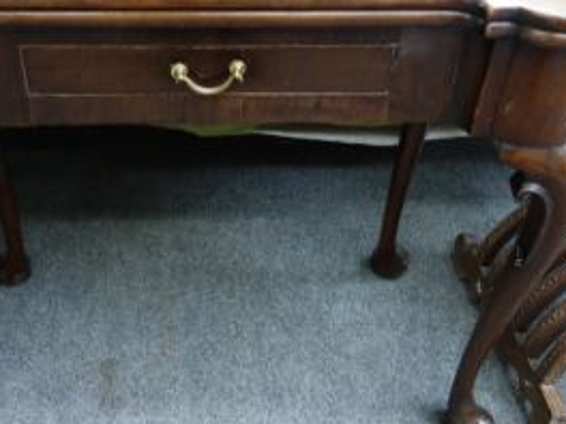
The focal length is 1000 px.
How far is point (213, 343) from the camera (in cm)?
150.6
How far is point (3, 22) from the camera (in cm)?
96.2
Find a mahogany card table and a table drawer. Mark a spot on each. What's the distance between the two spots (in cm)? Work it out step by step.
Mahogany card table: pixel (204, 35), depth ≈ 98.4 cm
Table drawer: pixel (204, 69), depth ≈ 100.7 cm
Difference across the image ≈ 3.2 cm
Depth difference = 100.7 - 98.4 = 2.3 cm
Total distance = √(difference across the image² + depth difference²) = √(3.2² + 2.3²) = 3.9 cm
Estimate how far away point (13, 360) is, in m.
1.478
